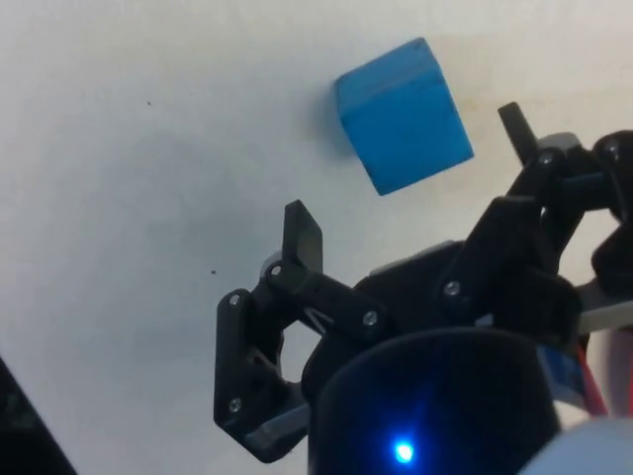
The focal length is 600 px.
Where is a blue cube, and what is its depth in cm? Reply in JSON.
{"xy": [401, 121], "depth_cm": 27.5}
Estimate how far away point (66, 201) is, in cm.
35.5
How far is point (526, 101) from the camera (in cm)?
32.2
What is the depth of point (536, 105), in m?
0.32
